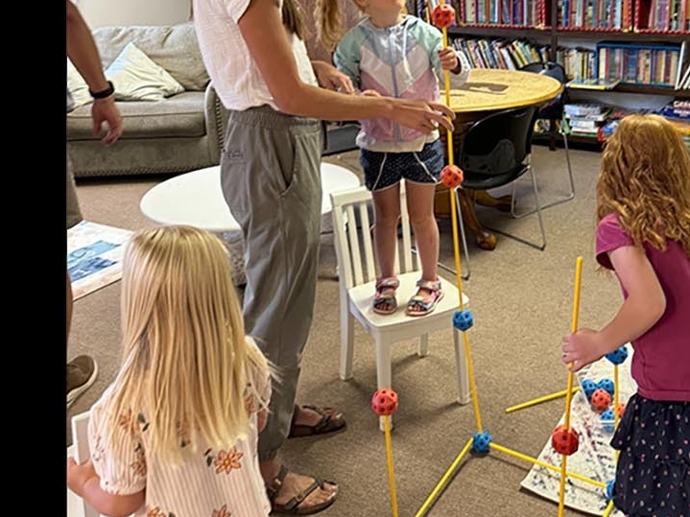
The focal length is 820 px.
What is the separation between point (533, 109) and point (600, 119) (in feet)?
6.51

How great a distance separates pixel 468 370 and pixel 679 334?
954mm

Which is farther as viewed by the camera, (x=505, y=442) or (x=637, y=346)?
(x=505, y=442)

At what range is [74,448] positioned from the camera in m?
1.57

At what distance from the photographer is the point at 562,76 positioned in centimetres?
489

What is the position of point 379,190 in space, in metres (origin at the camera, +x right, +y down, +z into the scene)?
(0.10, -0.20, 2.41)

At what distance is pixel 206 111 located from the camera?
4.92 meters

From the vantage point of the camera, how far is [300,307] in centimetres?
192

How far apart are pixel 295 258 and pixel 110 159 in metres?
3.58

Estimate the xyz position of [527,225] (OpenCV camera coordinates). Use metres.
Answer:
(0.94, -0.17, 4.14)

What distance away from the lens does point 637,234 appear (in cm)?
139

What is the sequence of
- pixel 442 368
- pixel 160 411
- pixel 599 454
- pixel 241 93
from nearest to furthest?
pixel 160 411 < pixel 241 93 < pixel 599 454 < pixel 442 368

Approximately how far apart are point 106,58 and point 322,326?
11.0 ft

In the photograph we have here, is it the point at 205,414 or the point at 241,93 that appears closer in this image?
the point at 205,414

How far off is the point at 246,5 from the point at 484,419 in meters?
1.46

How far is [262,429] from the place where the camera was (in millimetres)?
1961

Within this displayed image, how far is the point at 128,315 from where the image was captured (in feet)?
4.70

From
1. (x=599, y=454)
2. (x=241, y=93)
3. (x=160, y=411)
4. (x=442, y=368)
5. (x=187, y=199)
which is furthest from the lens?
(x=187, y=199)

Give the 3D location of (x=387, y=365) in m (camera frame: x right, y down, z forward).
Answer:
(0.12, 0.31, 2.41)

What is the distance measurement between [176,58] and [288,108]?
4.28 metres

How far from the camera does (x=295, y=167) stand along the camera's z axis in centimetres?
180

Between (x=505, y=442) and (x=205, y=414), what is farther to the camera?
(x=505, y=442)

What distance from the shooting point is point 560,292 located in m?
3.34
